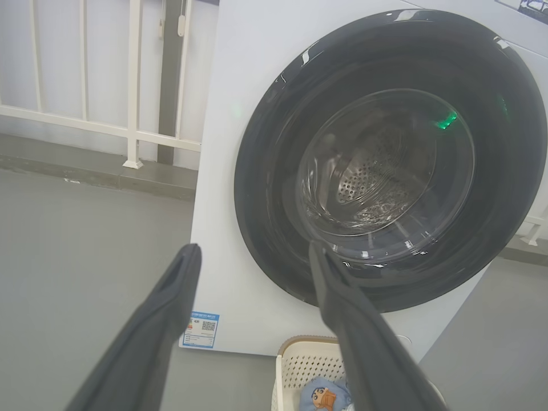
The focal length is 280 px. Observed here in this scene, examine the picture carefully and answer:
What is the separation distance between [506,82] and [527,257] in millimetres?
1601

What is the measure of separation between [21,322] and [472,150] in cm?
95.1

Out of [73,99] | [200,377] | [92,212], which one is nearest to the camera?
[200,377]

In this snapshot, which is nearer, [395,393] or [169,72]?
[395,393]

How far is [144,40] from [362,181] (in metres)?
1.129

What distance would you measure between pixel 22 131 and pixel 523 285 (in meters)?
2.490

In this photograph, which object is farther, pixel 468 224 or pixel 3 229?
pixel 3 229

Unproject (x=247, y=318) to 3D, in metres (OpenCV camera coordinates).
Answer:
(-0.055, 0.236, 0.575)

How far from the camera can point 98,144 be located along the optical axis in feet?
4.448

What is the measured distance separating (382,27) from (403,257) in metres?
0.382

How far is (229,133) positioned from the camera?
42.2 cm

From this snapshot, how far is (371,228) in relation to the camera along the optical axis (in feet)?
1.831

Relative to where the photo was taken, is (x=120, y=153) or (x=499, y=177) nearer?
(x=499, y=177)

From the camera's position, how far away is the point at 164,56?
1170 mm

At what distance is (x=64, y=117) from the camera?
4.030ft

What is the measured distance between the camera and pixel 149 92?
1.236 meters

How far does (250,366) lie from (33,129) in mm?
1491

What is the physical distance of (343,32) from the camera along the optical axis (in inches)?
14.19

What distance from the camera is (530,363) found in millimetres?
846

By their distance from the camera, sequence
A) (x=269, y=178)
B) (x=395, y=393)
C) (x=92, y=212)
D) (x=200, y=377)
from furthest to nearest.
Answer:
(x=92, y=212) → (x=200, y=377) → (x=269, y=178) → (x=395, y=393)

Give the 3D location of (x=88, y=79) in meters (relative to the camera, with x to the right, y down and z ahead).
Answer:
(-0.793, -0.543, 1.187)

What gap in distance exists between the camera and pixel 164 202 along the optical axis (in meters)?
1.238

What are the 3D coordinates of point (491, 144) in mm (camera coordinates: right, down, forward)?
(332, -92, 439)
